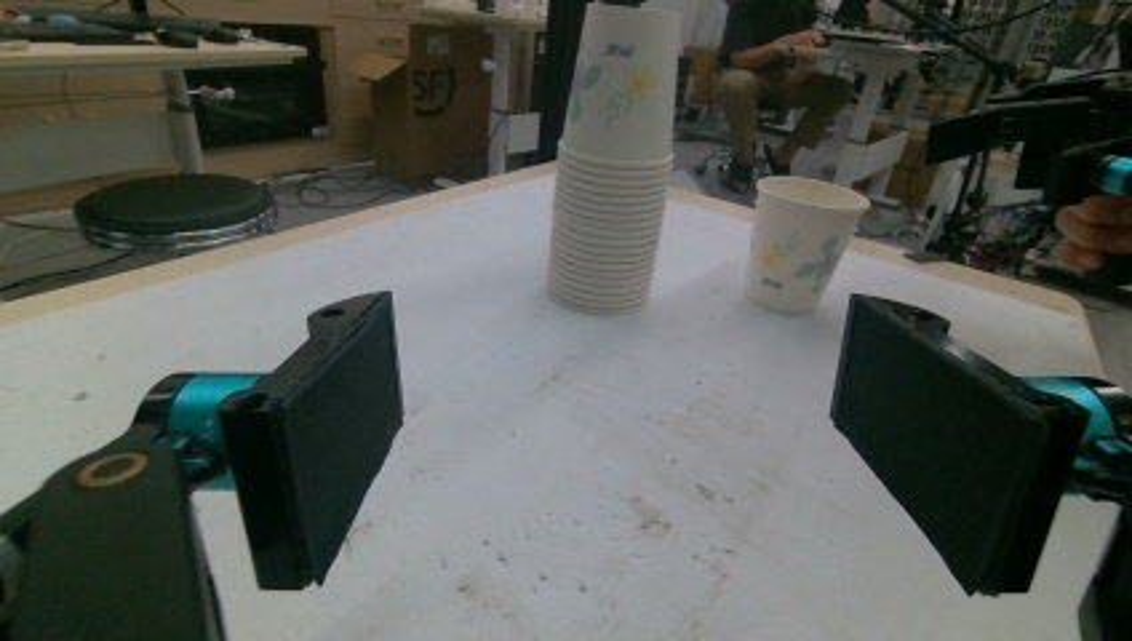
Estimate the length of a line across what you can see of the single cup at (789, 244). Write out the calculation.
True size ≈ 5.7 cm
Opposite edges: (753, 235), (838, 256)
Apparent size = √((838 − 753)² + (256 − 235)²) = 88 px
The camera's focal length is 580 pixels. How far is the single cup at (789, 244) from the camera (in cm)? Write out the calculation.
Depth = focal length × true size / apparent size = 580 × 5.7 / 88 = 37.6 cm
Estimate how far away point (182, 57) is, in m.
1.27
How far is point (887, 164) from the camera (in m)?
2.92
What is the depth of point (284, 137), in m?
2.61
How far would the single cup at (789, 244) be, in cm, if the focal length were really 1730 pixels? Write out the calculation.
Depth = focal length × true size / apparent size = 1730 × 5.7 / 88 = 112.1 cm
